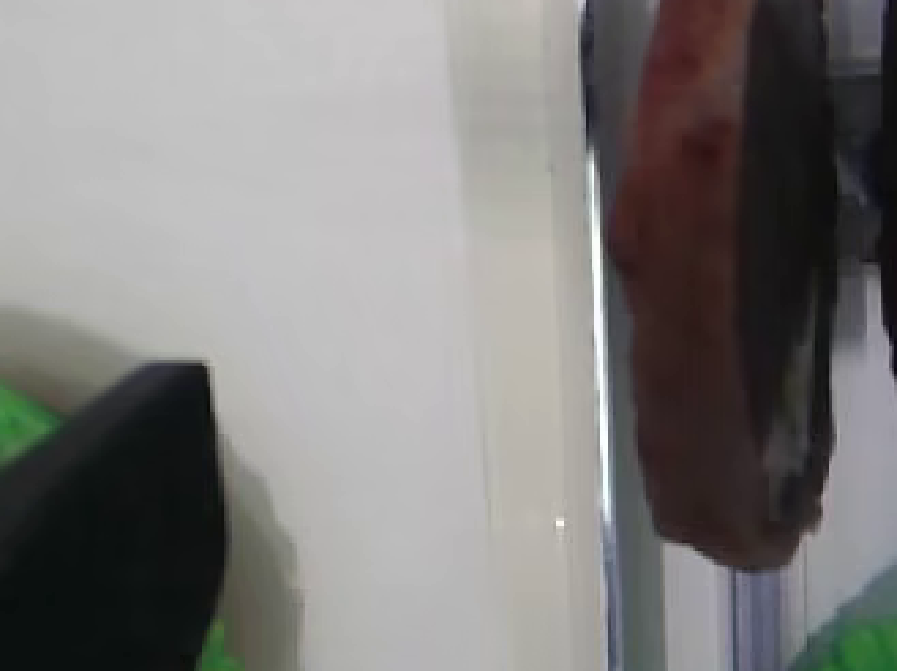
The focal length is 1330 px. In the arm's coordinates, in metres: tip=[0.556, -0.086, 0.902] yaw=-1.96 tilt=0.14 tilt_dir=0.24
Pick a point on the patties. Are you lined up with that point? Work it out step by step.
Patties: pixel (723, 255)
Going straight down, the gripper lands at: (613, 348)
Error right in the image ~ 0.011 m
Error up in the image ~ 0.012 m
Image right, in the arm's axes = (cos(yaw), sin(yaw)) = (cos(-1.96), sin(-1.96)) = (-0.379, -0.925)
Image up, in the arm's axes = (-sin(yaw), cos(yaw)) = (0.925, -0.379)
Move = error right * image right + error up * image up = 0.011 * (-0.379, -0.925) + 0.012 * (0.925, -0.379) = (0.007, -0.015) m
Goal = tip + move = (0.556, -0.086) + (0.007, -0.015) = (0.563, -0.101) m
Length of the move = sqrt(0.007**2 + (-0.015)**2) = 0.017 m
Lined up (within 0.02 m)? 0.017 < 0.02, so yes
